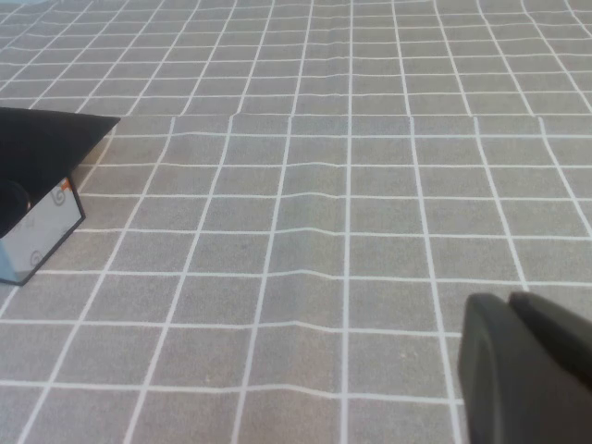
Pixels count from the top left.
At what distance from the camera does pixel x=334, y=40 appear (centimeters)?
61.4 cm.

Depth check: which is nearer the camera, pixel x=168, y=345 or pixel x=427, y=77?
Pixel x=168, y=345.

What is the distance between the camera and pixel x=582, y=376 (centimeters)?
8.5 cm.

